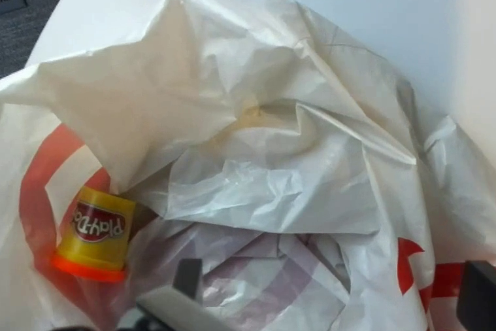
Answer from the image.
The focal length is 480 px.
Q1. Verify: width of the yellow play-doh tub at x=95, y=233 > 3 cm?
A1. yes

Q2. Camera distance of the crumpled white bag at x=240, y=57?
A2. 26.8 cm

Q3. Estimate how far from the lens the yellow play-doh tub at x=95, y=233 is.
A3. 31.4 cm

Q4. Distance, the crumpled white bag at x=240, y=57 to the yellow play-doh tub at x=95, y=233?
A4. 14.6 cm

